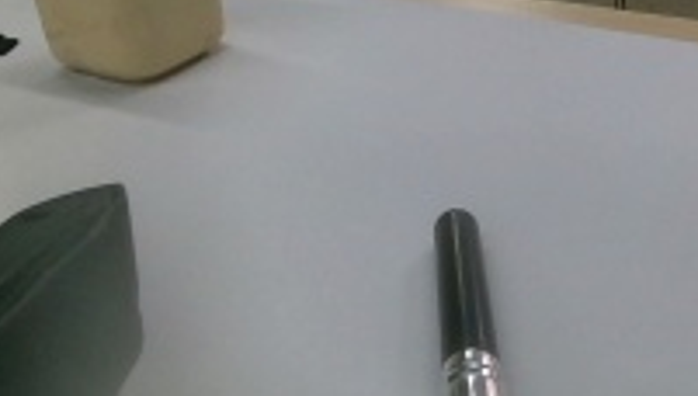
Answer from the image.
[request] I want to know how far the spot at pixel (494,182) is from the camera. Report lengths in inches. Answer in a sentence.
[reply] Looking through the camera, the spot at pixel (494,182) is about 12.3 inches away.
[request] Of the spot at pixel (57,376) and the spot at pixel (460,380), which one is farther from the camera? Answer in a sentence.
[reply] Of the spot at pixel (460,380) and the spot at pixel (57,376), the more distant from the viewpoint is the spot at pixel (460,380).
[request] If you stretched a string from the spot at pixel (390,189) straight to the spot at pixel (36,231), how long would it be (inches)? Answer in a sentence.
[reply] The vector from the spot at pixel (390,189) to the spot at pixel (36,231) has a length of 9.6 inches.
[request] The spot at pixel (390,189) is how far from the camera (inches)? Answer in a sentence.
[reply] From the viewpoint of this photo, the spot at pixel (390,189) is 12.5 inches away.
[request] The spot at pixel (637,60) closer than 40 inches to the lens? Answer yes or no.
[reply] yes
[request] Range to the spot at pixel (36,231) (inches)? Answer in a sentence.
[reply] The camera sees the spot at pixel (36,231) at a depth of 3.1 inches.
